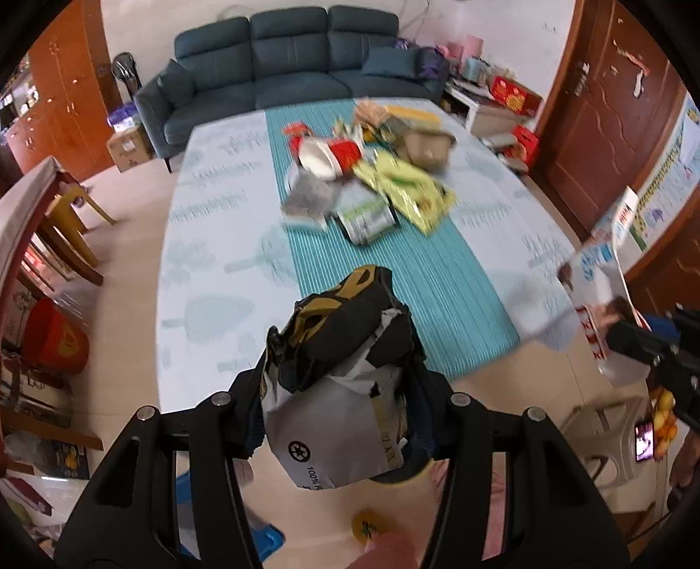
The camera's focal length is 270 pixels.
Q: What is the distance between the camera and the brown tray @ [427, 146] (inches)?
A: approximately 15.2 inches
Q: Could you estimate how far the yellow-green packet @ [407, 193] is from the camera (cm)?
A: approximately 36.8 centimetres
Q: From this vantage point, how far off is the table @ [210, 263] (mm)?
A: approximately 326 millimetres
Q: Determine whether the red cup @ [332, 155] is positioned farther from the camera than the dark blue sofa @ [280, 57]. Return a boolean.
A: false
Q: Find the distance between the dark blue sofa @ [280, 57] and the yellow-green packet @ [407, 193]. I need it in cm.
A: approximately 201.9 centimetres
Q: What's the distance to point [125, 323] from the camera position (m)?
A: approximately 0.958 metres
